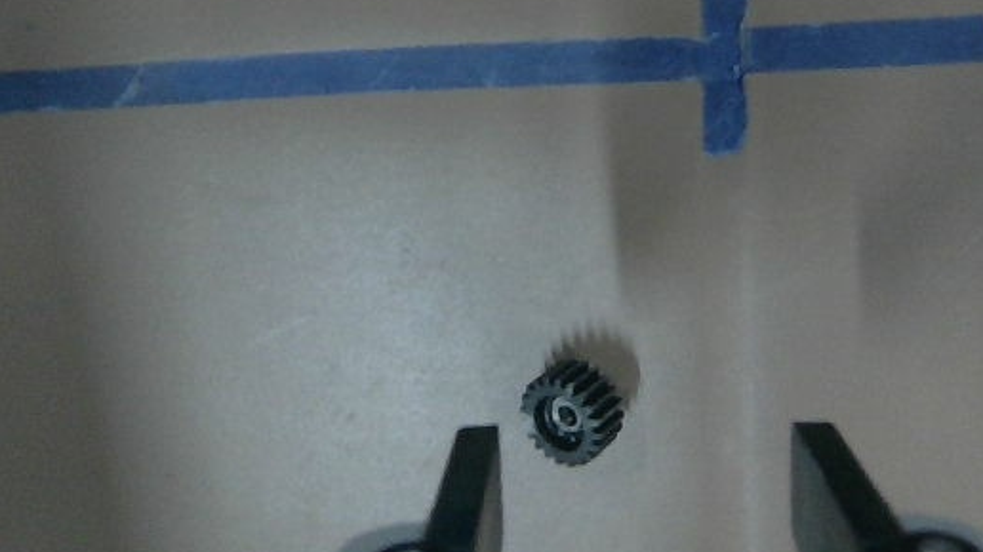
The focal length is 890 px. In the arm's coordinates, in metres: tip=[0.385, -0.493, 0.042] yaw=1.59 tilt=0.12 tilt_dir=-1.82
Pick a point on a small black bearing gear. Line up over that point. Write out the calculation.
Small black bearing gear: pixel (578, 415)
Where the gripper would land: (653, 383)
Gap right in the image ≈ -0.017 m
Gap up in the image ≈ -0.006 m
Image right, in the arm's axes = (cos(yaw), sin(yaw)) = (cos(1.59), sin(1.59)) = (-0.019, 1.000)
Image up, in the arm's axes = (-sin(yaw), cos(yaw)) = (-1.000, -0.019)
Move = gap right · image right + gap up · image up = -0.017 · (-0.019, 1.000) + (-0.006) · (-1.000, -0.019) = (0.006, -0.017) m
Goal = tip + move = (0.385, -0.493) + (0.006, -0.017) = (0.391, -0.510) m
Length of the move = √(0.006² + (-0.017)²) = 0.018 m
Lined up before the move (within 0.02 m)? 0.018 < 0.02, so yes
